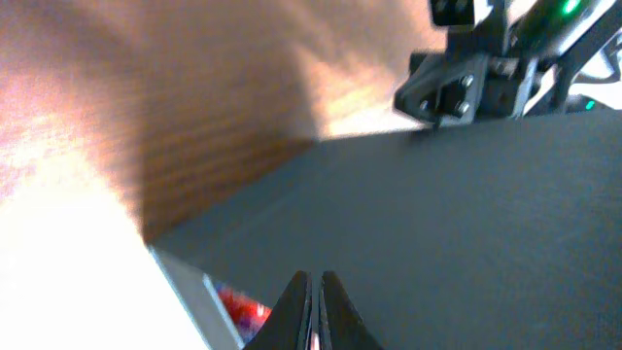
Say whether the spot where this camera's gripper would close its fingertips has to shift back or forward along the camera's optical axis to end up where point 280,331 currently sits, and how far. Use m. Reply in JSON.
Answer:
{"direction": "back", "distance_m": 0.035}

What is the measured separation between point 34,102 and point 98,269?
111mm

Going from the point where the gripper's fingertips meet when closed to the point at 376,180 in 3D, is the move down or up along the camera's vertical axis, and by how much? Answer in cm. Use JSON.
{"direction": "up", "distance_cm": 3.1}

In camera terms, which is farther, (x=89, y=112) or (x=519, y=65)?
(x=519, y=65)

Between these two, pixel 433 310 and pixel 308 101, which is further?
pixel 308 101

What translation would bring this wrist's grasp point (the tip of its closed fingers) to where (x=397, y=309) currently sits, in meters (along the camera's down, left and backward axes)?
(0.007, -0.027, 0.000)

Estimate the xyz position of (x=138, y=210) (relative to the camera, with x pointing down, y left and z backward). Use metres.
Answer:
(0.025, 0.125, -0.225)

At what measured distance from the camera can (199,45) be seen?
0.26 m

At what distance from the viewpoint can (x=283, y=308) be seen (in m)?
0.07

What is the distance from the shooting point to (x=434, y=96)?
0.26 metres

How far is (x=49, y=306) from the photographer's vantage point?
19.1 centimetres

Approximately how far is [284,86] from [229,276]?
0.22m

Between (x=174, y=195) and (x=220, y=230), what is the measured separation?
0.07m

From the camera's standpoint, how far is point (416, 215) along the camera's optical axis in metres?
0.14

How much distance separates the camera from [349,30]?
15.22 inches

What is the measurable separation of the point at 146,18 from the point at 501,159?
25.2 cm

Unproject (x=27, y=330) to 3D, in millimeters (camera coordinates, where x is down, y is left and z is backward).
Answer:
(91, 168, -184)

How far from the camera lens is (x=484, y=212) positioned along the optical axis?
0.414 ft

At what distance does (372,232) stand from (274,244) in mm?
51

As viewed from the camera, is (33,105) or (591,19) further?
(591,19)

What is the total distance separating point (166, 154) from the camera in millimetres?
238

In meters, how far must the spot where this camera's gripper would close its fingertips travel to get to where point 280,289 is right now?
0.03

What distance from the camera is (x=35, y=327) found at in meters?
0.19

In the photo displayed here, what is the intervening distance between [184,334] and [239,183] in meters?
0.13

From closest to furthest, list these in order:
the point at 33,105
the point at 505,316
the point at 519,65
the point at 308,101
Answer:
the point at 505,316 < the point at 33,105 < the point at 519,65 < the point at 308,101

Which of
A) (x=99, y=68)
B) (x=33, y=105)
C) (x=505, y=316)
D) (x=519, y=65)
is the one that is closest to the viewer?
(x=505, y=316)

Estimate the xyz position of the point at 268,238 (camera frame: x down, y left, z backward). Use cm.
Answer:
(3.4, 2.4, -16.8)
